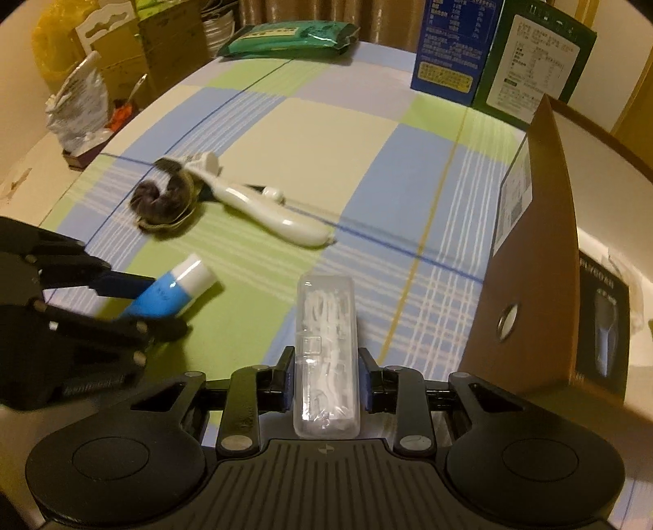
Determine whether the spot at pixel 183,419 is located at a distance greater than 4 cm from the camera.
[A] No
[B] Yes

[B] Yes

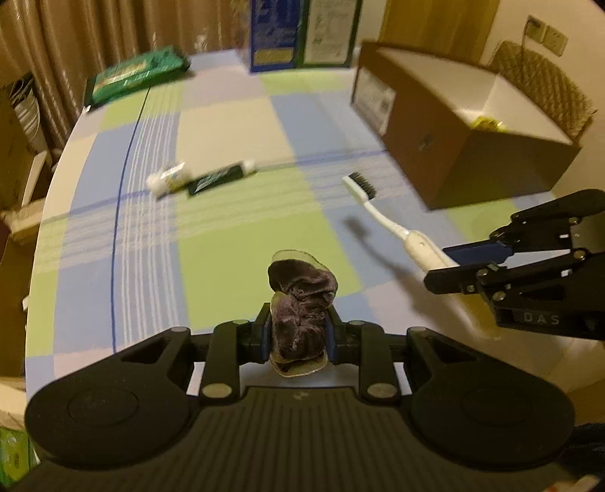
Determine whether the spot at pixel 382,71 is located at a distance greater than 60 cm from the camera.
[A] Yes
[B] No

[B] No

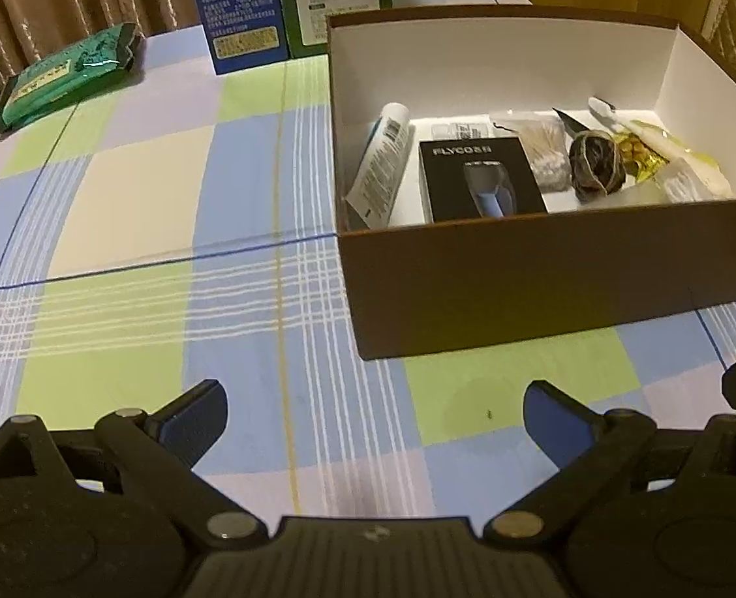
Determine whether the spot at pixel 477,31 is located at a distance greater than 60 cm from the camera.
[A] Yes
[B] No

[B] No

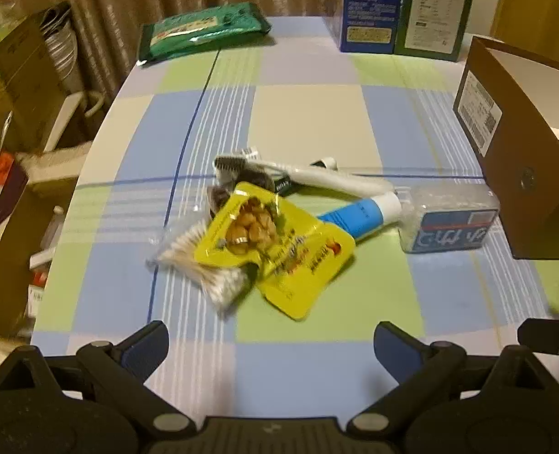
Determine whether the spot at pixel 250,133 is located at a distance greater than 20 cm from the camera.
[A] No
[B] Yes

[B] Yes

